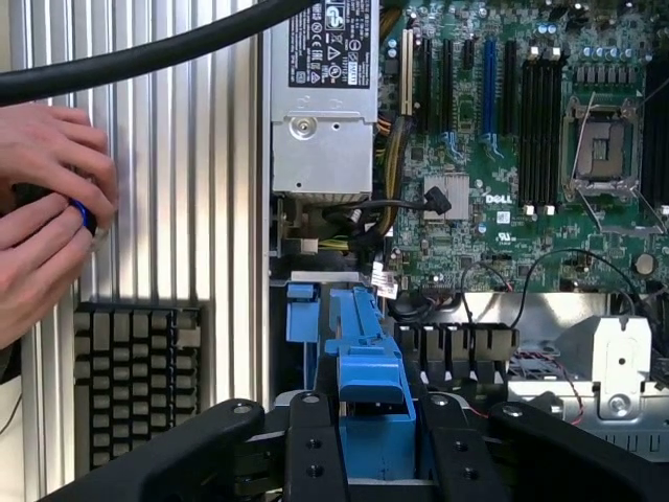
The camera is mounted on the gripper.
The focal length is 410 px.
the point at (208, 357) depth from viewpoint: 0.429m
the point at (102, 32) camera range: 0.410m
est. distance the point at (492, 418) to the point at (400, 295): 0.313m
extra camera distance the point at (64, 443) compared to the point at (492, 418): 0.331m
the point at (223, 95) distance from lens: 0.417m
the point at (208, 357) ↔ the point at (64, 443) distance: 0.183m
